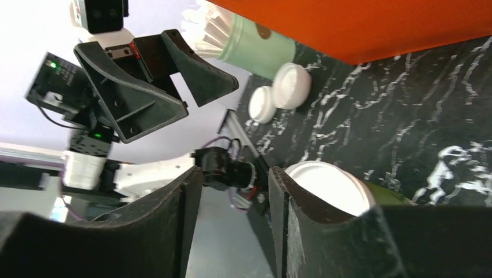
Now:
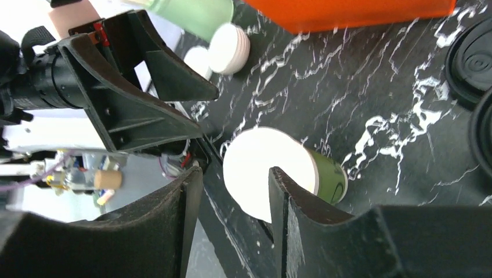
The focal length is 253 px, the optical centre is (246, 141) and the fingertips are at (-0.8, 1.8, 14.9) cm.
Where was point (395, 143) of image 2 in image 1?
[482, 176]
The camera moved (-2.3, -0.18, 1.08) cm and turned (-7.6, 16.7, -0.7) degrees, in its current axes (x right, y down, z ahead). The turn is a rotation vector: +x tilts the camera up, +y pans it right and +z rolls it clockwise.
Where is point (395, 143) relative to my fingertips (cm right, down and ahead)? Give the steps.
In image 1: (482, 176)
Lens distortion: small
With the camera's turn undone = (482, 176) rotated by (7.6, -16.7, 0.7) degrees = (370, 141)
Shift in x = 370 - 395 = -25 px
Pixels from centre = 370 - 246 = 124 px
Depth = (focal length · move right - pixels from centre · move ahead) / shift = (253 · (-2.3) - 124 · 1.08) / (-25) = (-581.9 - 133.92) / (-25) = -715.82 / (-25) = 28.6 cm
Right of the camera ≈ 17.1 cm
Down from the camera ≈ 0.2 cm
Offset = (right, down, depth) - fingertips = (17.1, 0.2, 28.6) - (-0.8, 1.8, 14.9) = (17.9, -1.6, 13.7) cm
Is that point where the fingertips would close? no
